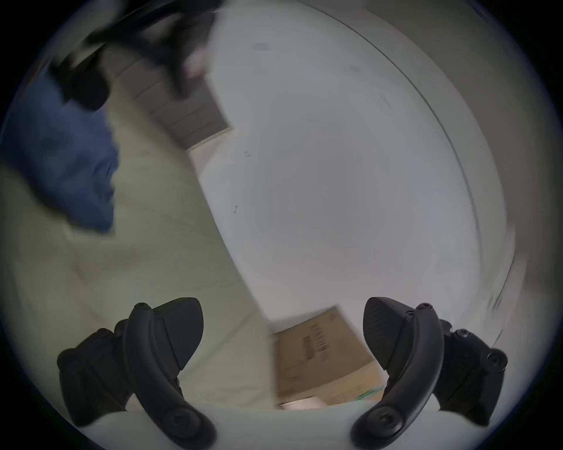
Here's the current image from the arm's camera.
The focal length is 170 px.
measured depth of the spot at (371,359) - 48cm.
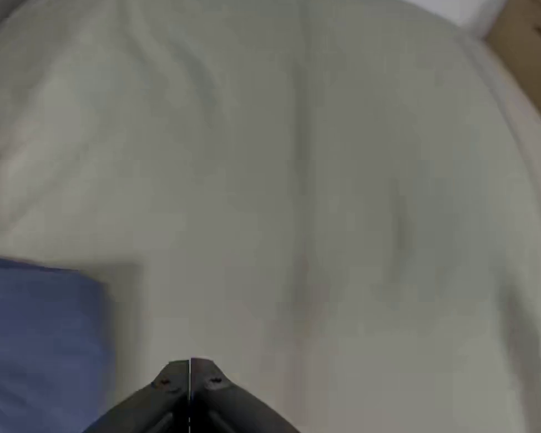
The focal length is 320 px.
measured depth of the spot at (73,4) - 44cm.
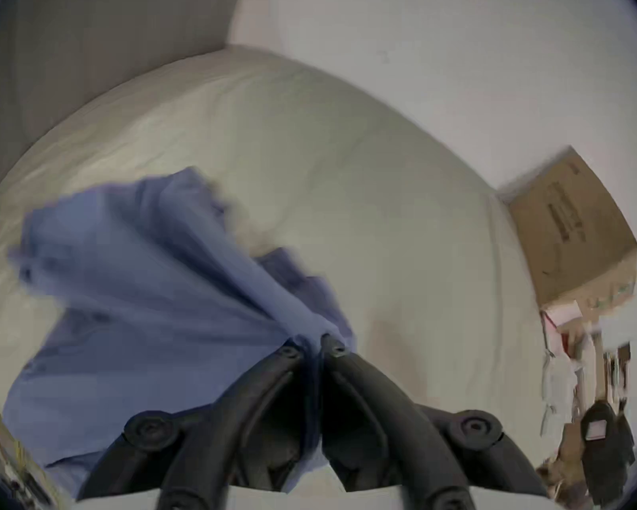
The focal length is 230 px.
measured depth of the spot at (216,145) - 30cm.
